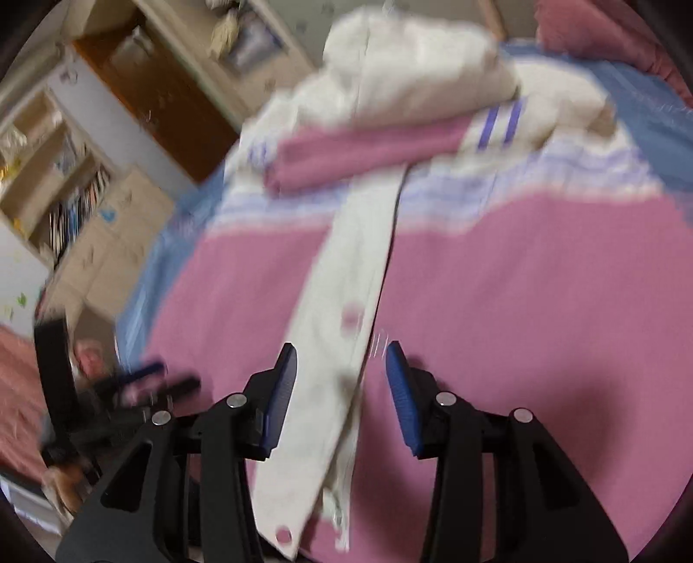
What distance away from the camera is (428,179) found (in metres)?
0.209

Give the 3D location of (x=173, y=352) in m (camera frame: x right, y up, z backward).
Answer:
(-0.183, -0.076, -0.241)

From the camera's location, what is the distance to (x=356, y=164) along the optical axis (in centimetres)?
23.7

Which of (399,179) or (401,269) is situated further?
(399,179)

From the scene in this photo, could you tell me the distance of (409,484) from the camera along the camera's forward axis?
0.347 feet

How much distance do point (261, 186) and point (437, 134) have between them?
8.52 inches

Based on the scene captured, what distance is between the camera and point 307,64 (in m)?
0.839

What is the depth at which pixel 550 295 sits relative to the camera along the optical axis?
0.383ft

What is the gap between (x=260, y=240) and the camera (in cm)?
26.6

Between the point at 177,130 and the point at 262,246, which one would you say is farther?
the point at 177,130

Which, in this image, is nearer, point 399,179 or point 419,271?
point 419,271

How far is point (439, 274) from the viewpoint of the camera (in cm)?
16.0

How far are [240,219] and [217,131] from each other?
1998mm

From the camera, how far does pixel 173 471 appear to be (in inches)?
1.76

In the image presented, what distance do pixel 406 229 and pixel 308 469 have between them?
0.179 meters

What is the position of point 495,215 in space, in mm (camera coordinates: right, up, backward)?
(104, 46, -156)

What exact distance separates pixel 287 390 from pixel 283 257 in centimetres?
16.0

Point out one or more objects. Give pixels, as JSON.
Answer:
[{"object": "bookshelf", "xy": [65, 173]}]
